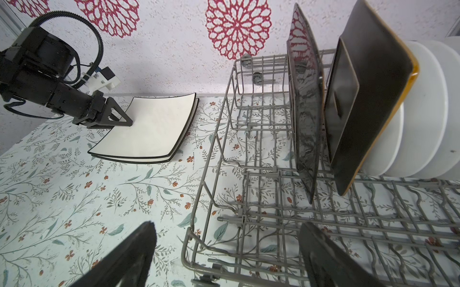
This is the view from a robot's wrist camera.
Rotate the picture 90 degrees clockwise: which edge, top or bottom, is the grey dish rack located at <393, 222> now closer to?
bottom
Counting pixel columns from the left edge, does the grey dish rack located at <393, 222> come before the middle column?
no
